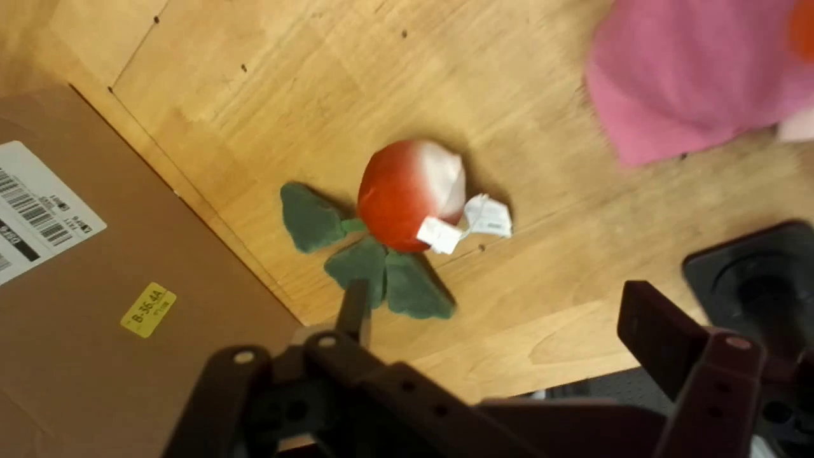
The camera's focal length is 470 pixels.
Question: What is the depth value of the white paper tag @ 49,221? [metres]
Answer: 0.380 m

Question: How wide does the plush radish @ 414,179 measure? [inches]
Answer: 2.9 in

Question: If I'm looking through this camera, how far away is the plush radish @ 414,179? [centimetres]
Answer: 30.1 cm

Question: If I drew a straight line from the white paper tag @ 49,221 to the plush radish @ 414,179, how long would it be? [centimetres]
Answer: 30.7 cm

